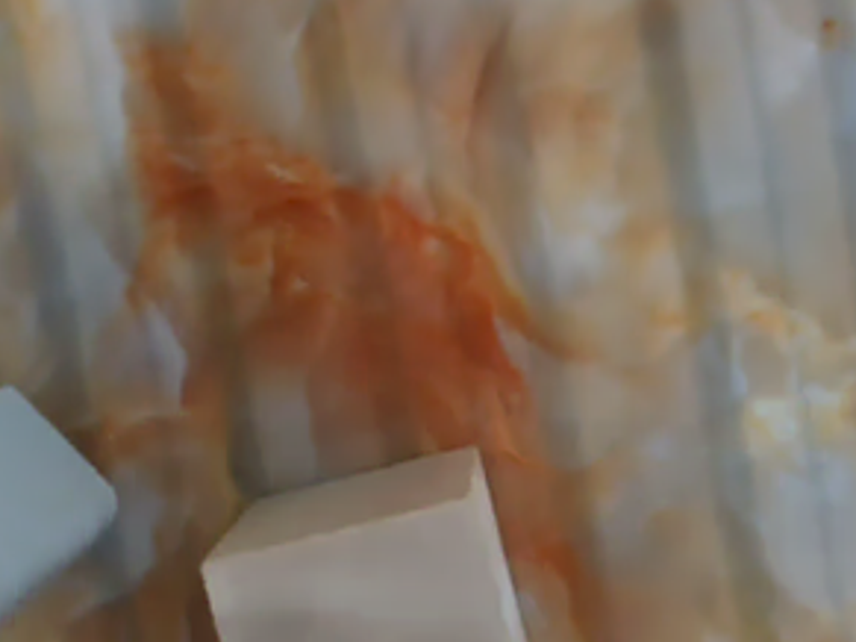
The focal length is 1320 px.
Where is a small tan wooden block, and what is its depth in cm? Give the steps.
Location: (363, 593)
Edge pixels: (222, 637), (504, 564)
Apparent span = √((504 - 222)² + (637 - 564)²) = 291 px
Physical span ≈ 6.0 cm
Distance = focal length × physical span / apparent span = 1320 × 6.0 / 291 = 27.2 cm
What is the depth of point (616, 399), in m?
0.329
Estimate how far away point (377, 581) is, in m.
0.271
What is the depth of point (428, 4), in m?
0.323
